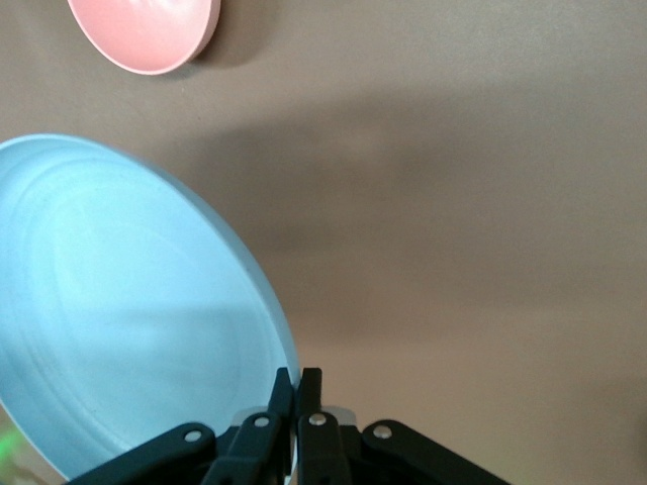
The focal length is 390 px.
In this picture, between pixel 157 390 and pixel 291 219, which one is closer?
pixel 157 390

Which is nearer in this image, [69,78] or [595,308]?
[595,308]

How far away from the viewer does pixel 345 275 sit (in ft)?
1.424

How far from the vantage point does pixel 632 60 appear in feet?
0.972

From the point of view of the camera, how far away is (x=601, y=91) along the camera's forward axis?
30.9cm

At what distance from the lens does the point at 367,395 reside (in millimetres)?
498

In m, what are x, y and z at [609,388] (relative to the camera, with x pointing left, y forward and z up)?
(-0.301, 0.412, -0.154)

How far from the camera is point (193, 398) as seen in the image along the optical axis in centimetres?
19.0

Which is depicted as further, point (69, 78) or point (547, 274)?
point (69, 78)

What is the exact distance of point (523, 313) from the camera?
40.2 centimetres

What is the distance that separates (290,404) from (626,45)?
13.91 inches

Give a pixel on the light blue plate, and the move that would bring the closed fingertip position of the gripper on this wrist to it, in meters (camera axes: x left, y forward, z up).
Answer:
[121, 314], offset (0.088, 0.025, 0.025)

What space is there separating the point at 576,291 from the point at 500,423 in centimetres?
19.4

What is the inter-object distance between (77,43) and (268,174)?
0.240 meters

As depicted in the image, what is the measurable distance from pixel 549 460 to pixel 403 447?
493 millimetres

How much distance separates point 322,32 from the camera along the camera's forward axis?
0.341 metres

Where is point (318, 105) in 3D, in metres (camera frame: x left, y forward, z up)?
(0.007, 0.367, 0.130)

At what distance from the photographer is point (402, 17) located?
12.67 inches
